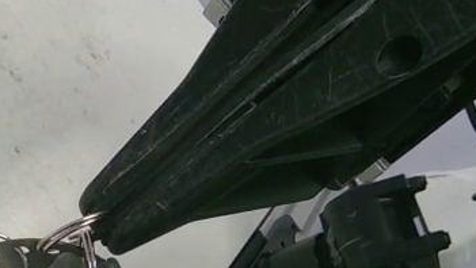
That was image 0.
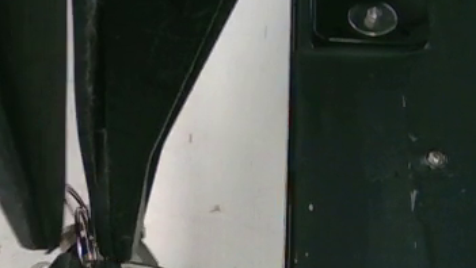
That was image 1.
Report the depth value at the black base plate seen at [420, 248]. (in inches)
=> 12.9
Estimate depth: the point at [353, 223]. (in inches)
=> 13.1
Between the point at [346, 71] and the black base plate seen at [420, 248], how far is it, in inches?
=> 4.8
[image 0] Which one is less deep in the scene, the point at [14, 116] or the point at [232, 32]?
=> point at [232, 32]
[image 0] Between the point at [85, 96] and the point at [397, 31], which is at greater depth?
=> point at [85, 96]
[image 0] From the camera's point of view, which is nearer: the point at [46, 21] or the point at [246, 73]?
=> point at [246, 73]
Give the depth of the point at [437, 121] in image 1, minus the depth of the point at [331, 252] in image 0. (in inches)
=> -4.2
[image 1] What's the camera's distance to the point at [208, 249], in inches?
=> 12.4
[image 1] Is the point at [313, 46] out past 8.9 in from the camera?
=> yes
